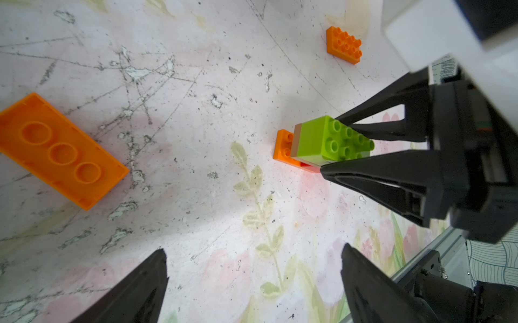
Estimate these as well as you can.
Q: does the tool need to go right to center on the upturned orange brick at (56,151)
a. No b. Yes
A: a.
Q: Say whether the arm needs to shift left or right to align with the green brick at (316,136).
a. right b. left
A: a.
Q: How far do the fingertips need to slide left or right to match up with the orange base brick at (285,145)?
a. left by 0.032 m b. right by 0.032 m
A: b.
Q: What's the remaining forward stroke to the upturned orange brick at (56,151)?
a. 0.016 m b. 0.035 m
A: b.
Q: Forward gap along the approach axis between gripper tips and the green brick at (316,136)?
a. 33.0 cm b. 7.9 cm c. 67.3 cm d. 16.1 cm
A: b.
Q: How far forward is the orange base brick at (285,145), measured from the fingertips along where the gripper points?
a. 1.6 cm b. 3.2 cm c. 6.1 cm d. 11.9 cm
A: d.
